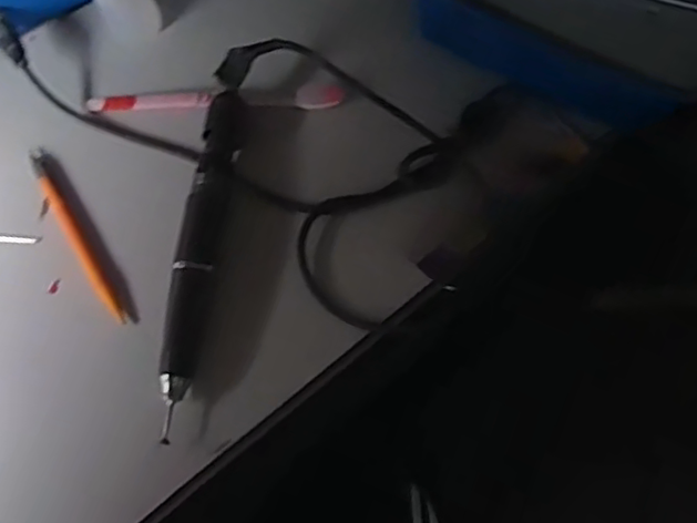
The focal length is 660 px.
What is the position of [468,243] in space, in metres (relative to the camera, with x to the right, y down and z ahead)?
(0.072, -0.011, 0.394)

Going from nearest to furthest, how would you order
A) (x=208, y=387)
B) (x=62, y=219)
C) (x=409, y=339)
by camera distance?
(x=208, y=387)
(x=62, y=219)
(x=409, y=339)

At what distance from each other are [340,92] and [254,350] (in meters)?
0.177

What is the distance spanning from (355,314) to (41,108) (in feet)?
0.810

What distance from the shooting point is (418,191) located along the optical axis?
40.1 centimetres

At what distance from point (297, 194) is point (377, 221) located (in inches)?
2.07

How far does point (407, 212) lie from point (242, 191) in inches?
4.05

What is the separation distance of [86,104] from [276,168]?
0.461 ft

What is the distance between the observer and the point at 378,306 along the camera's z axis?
0.386 metres

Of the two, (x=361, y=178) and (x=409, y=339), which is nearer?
(x=361, y=178)

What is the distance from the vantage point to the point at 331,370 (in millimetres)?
379

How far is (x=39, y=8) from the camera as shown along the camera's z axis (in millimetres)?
461

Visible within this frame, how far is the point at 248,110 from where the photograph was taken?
43.0 centimetres

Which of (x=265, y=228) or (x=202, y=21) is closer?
(x=265, y=228)

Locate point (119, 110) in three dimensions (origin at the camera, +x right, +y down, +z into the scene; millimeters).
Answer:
(-152, -100, 444)

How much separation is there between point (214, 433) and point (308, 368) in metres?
0.062

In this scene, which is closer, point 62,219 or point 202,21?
point 62,219

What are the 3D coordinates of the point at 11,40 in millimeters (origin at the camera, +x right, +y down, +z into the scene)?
(-220, -145, 442)

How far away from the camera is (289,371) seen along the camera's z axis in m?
0.377

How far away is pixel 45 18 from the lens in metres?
0.468

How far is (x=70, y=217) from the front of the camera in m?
0.417

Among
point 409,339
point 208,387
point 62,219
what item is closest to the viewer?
point 208,387

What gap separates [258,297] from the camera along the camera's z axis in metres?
0.395
